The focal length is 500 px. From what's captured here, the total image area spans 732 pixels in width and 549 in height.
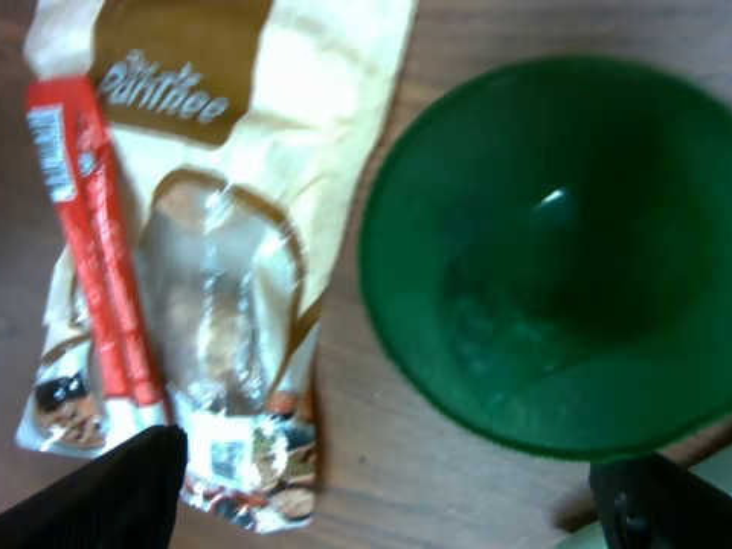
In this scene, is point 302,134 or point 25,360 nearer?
point 302,134

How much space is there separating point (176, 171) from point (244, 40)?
1.93 inches

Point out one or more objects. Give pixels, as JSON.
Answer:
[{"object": "green lid", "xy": [578, 252]}]

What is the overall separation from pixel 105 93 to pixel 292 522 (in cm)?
18.7

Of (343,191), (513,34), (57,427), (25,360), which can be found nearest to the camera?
(513,34)

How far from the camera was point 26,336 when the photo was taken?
291 millimetres

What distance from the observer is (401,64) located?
156 mm

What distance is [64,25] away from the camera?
7.42 inches

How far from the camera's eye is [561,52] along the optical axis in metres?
0.137

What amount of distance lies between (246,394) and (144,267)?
0.063m

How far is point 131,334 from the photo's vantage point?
0.647ft

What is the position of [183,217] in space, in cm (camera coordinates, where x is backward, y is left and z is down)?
(-17.9, 6.4, -2.0)

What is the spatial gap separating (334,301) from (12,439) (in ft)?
0.920

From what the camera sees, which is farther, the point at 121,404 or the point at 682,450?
the point at 121,404

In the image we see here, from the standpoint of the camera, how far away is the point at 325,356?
0.676 ft

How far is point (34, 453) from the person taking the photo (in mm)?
332

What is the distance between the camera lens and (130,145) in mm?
175

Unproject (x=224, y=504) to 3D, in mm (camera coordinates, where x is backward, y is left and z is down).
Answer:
(-219, 61, 100)
